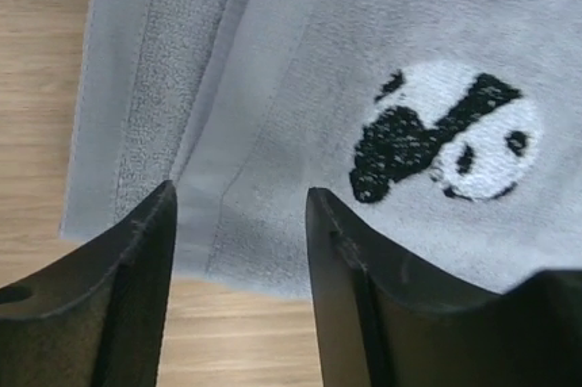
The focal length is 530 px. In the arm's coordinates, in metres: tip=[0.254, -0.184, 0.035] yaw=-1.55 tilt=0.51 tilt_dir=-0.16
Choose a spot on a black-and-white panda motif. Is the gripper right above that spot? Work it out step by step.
Black-and-white panda motif: pixel (450, 123)
Where the gripper would land: (240, 172)
Gap right in the picture: about 0.064 m
Gap up in the picture: about 0.016 m
Picture right, in the arm's axes = (cos(yaw), sin(yaw)) = (cos(-1.55), sin(-1.55)) = (0.021, -1.000)
Picture up, in the arm's axes = (-sin(yaw), cos(yaw)) = (1.000, 0.021)
Move = gap right * picture right + gap up * picture up = 0.064 * (0.021, -1.000) + 0.016 * (1.000, 0.021) = (0.017, -0.064) m
New position = tip + move = (0.254, -0.184) + (0.017, -0.064) = (0.271, -0.248) m
Distance to move = sqrt(0.017^2 + (-0.064)^2) = 0.066 m
Lined up (within 0.02 m)? 0.066 >= 0.02, so no
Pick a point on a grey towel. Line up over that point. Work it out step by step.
Grey towel: pixel (462, 69)
Where the gripper would land: (240, 172)
Gap right in the picture: about 0.066 m
Gap up in the picture: about 0.033 m
Picture right, in the arm's axes = (cos(yaw), sin(yaw)) = (cos(-1.55), sin(-1.55)) = (0.021, -1.000)
Picture up, in the arm's axes = (-sin(yaw), cos(yaw)) = (1.000, 0.021)
Move = gap right * picture right + gap up * picture up = 0.066 * (0.021, -1.000) + 0.033 * (1.000, 0.021) = (0.034, -0.065) m
New position = tip + move = (0.254, -0.184) + (0.034, -0.065) = (0.288, -0.249) m
Distance to move = sqrt(0.034^2 + (-0.065)^2) = 0.073 m
Already lined up (within 0.02 m)? 0.073 >= 0.02, so no
